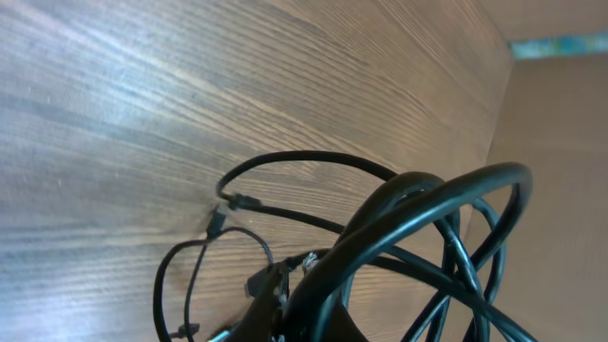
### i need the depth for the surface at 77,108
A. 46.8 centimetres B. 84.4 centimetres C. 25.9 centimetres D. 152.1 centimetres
C

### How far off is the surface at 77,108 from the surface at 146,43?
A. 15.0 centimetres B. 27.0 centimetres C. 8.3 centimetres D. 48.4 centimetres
C

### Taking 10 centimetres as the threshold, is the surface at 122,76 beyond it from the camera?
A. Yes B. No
A

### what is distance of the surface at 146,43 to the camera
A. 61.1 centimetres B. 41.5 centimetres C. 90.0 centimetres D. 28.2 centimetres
D

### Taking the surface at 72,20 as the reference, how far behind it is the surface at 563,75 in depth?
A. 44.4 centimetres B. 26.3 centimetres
A

